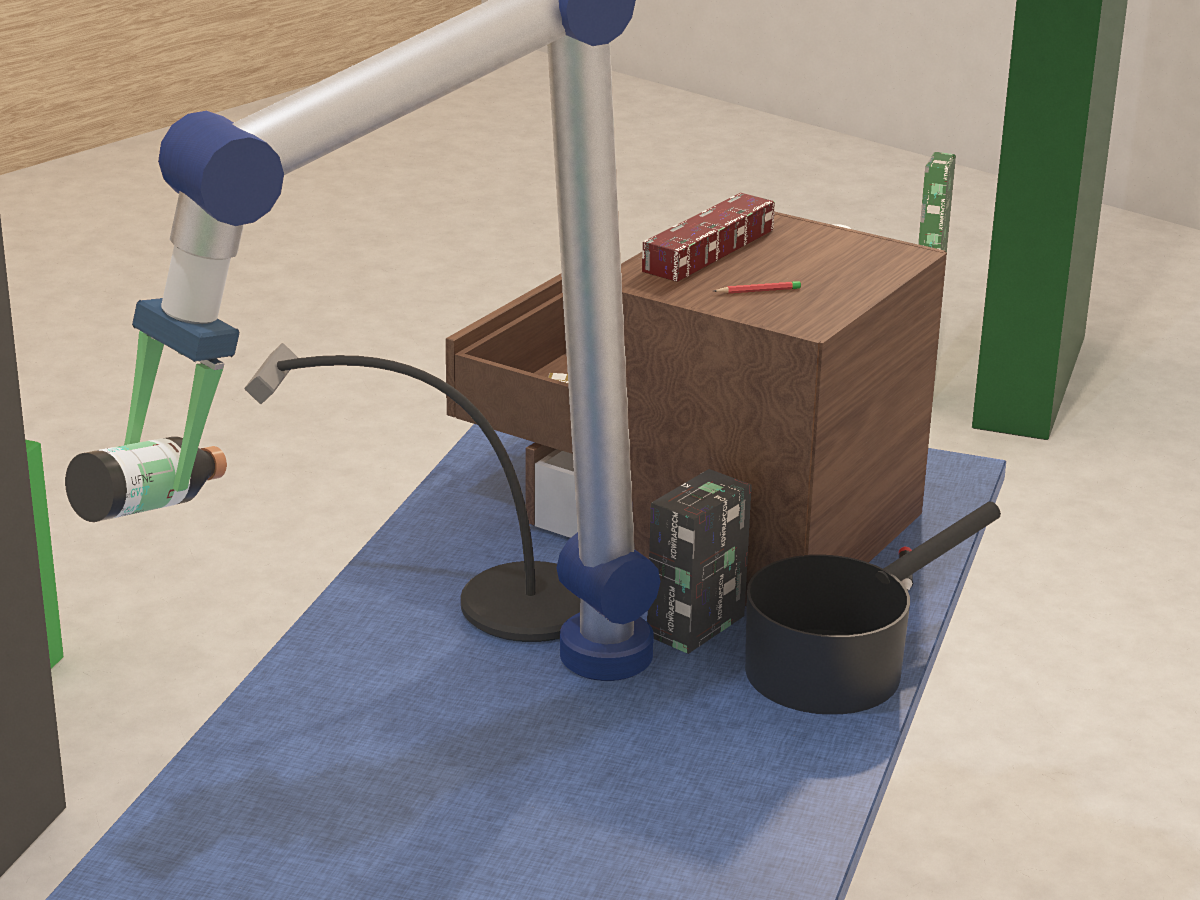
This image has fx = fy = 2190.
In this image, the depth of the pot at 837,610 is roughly 2.4 m.
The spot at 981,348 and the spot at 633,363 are 2.2 m apart.
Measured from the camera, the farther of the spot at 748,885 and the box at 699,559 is the box at 699,559.
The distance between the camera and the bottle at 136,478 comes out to 1.9 m.
